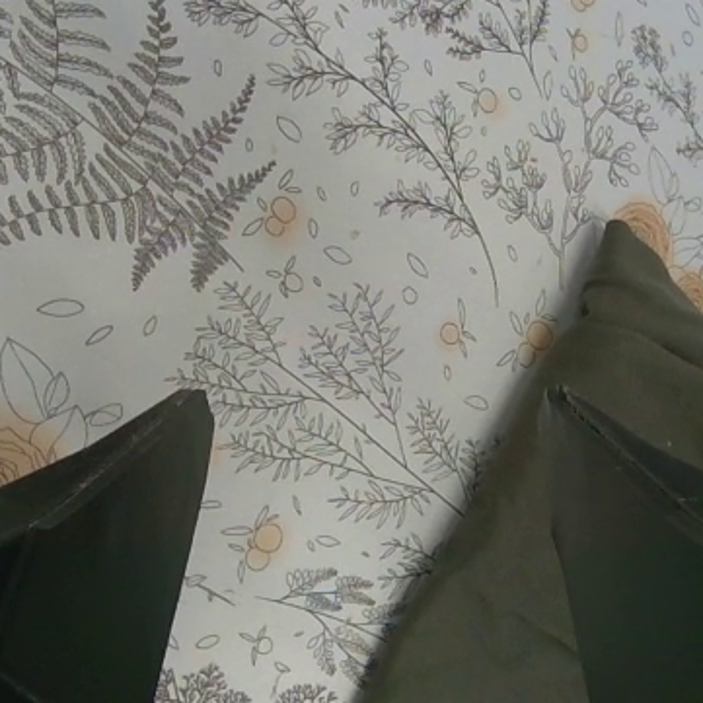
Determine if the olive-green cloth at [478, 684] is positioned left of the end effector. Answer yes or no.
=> No
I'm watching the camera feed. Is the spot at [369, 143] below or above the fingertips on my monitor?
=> Above
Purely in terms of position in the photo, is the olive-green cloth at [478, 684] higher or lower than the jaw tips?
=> Lower
